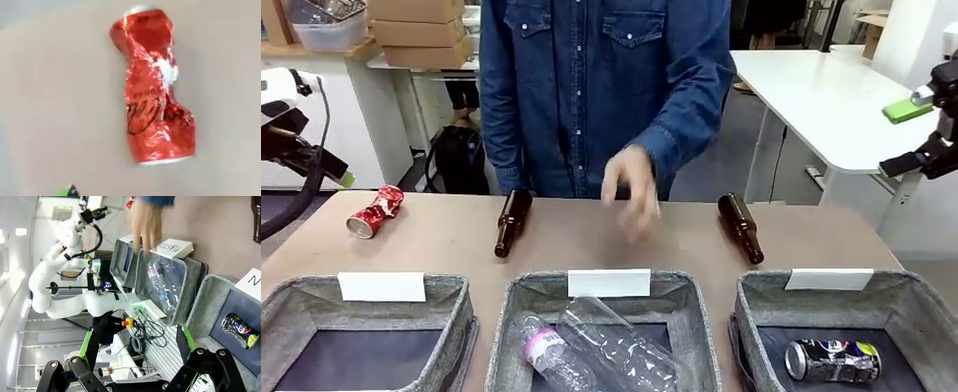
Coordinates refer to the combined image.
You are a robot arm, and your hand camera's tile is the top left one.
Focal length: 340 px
Operator: The spot at pixel column 114, row 135 is how far from the spot at pixel column 193, row 29 in cm?
Robot: 12.4 cm
Operator: Depth estimate for the spot at pixel column 86, row 93, please. Give it in cm.
Robot: 31.4 cm
Operator: From where this photo was taken, how far away is the spot at pixel column 114, row 135 in cm?
Robot: 30.2 cm
Operator: What depth would a depth sensor at the camera report for the spot at pixel column 247, row 19 in cm?
Robot: 31.3 cm
